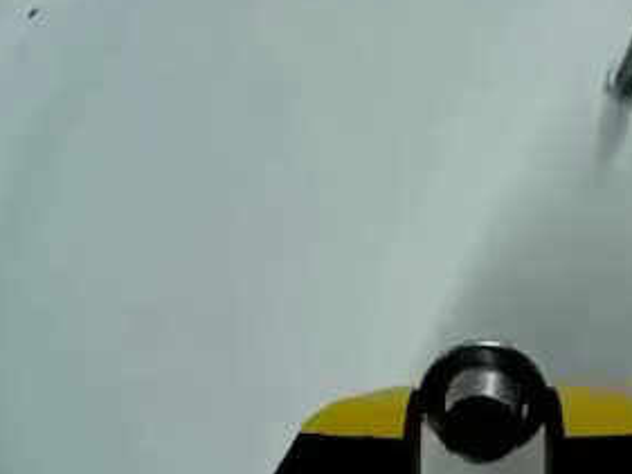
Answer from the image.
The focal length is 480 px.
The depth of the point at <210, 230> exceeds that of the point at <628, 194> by 6 cm.
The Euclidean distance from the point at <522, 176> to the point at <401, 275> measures 6 cm.
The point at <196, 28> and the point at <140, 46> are 4 cm apart.
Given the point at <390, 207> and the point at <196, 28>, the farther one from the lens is the point at <196, 28>.
